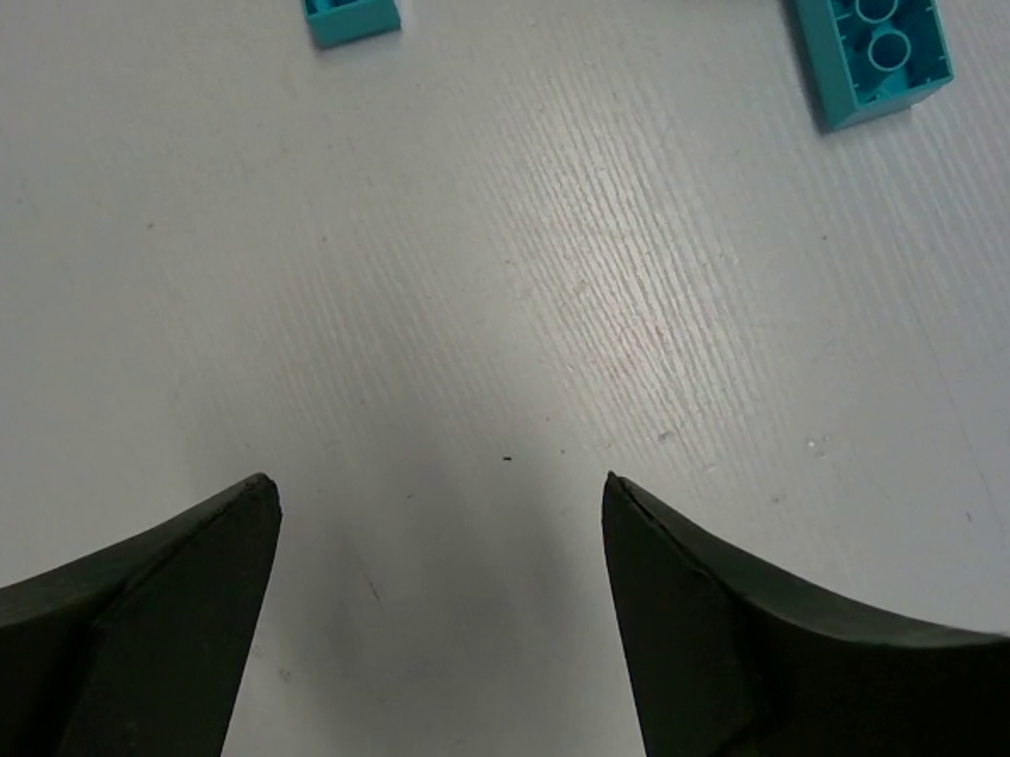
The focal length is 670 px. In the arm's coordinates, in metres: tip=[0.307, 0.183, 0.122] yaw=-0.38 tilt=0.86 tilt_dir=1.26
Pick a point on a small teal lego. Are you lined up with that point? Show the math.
Small teal lego: pixel (880, 58)
Going straight down, the gripper lands at: (474, 452)
Gap right in the image ≈ 0.137 m
Gap up in the image ≈ 0.135 m
Image right, in the arm's axes = (cos(yaw), sin(yaw)) = (cos(-0.38), sin(-0.38)) = (0.929, -0.371)
Image up, in the arm's axes = (-sin(yaw), cos(yaw)) = (0.371, 0.929)
Move = gap right × image right + gap up × image up = 0.137 × (0.929, -0.371) + 0.135 × (0.371, 0.929) = (0.177, 0.075) m
Target = tip + move = (0.307, 0.183) + (0.177, 0.075) = (0.484, 0.258) m
Length of the move = √(0.177² + 0.075²) = 0.192 m
Lined up (within 0.02 m)? 0.192 ≥ 0.02, so no
